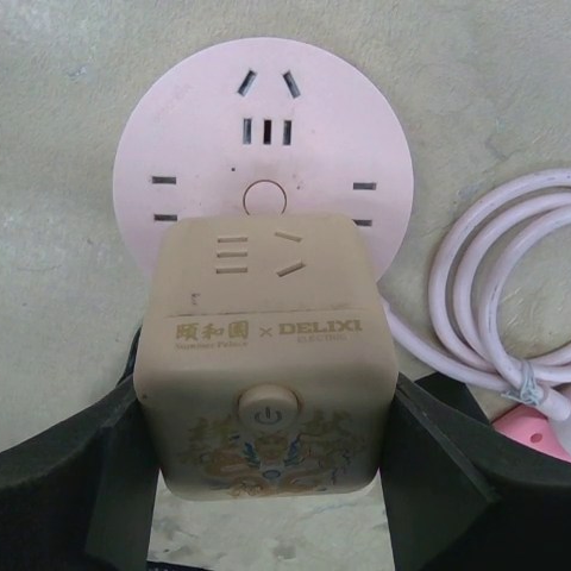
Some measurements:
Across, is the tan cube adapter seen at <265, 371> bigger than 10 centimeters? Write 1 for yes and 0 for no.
0

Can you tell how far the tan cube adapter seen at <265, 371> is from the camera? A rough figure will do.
The tan cube adapter seen at <265, 371> sits about 11 centimeters away.

